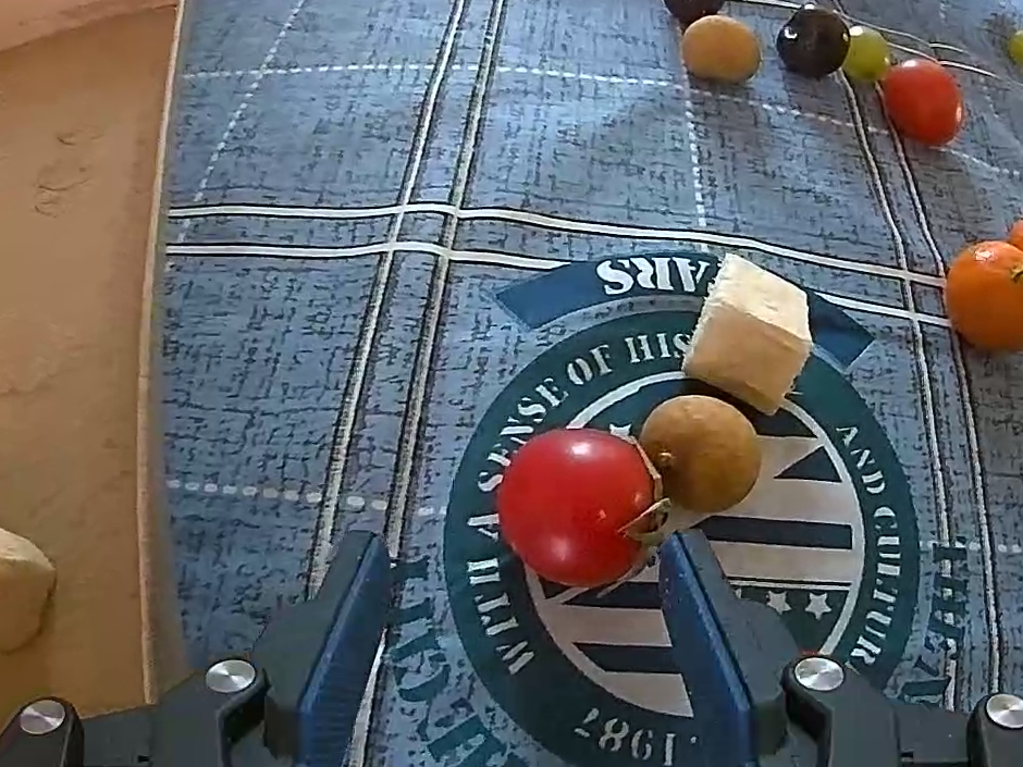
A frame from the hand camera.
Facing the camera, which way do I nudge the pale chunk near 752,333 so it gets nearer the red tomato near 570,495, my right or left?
Right.

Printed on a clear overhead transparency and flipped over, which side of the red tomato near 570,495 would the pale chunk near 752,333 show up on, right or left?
Left.

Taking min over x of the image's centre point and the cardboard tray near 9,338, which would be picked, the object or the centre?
The object.

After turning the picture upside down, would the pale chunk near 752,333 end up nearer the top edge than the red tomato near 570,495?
No.

